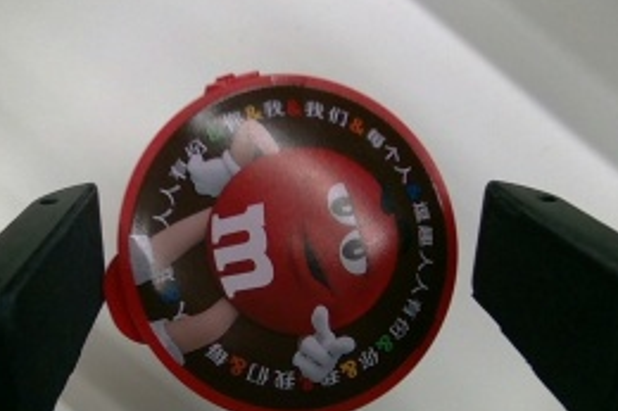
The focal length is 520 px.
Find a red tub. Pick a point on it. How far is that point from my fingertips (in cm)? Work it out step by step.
Where the fingertips would meet: pixel (284, 205), depth ≈ 11.2 cm
Red tub: pixel (288, 248), depth ≈ 9.4 cm
Ahead = object depth − fingertip depth = 9.4 − 11.2 = -1.8 cm
Right of the fingertips ≈ -0.1 cm
Down from the fingertips ≈ 0.7 cm
Distance = √(ahead² + right² + down²) = √((-1.8)² + (-0.1)² + 0.7²) = 1.9 cm
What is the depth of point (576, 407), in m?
0.073
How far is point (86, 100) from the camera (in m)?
0.173
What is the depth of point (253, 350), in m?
0.092
